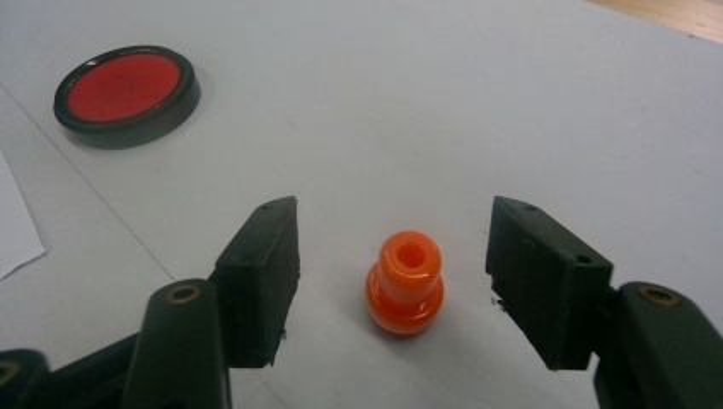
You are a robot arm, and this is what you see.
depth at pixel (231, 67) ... 0.217m
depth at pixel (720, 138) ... 0.177m
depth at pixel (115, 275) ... 0.144m
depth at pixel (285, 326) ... 0.131m
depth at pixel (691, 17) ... 0.264m
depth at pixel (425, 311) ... 0.118m
